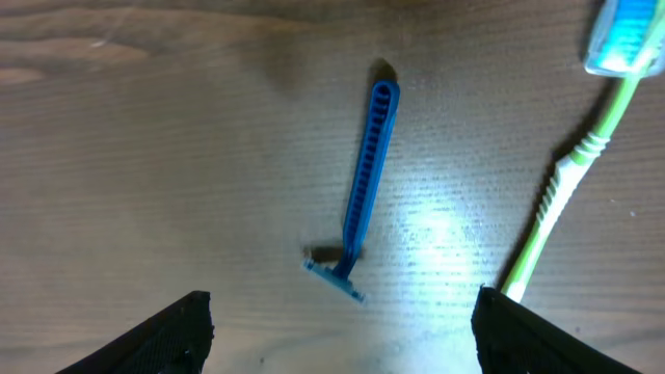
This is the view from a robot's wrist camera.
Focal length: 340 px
[request] Coming at the toothbrush at 562,192 from the side opposite the gripper: is that from the right or left in the image?
[reply] right
[request] Sweeping the gripper from the image's left edge toward its right edge, which object does it meet first, the razor at 366,178 or the toothbrush at 562,192?
[reply] the razor
